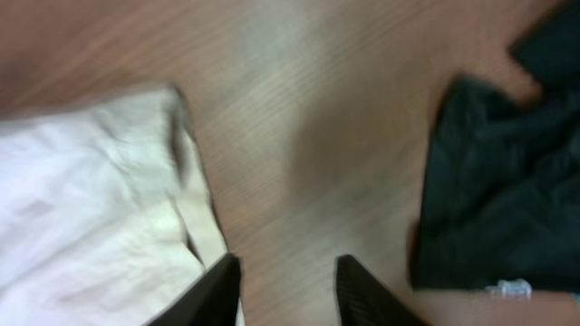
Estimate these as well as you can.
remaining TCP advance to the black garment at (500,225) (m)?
0.087
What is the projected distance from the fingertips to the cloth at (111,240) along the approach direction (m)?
0.108
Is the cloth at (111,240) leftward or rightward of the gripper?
left
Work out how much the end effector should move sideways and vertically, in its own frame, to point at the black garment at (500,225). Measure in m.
right 0.141 / down 0.048
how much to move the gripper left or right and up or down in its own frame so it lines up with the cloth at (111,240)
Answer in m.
left 0.137 / down 0.079
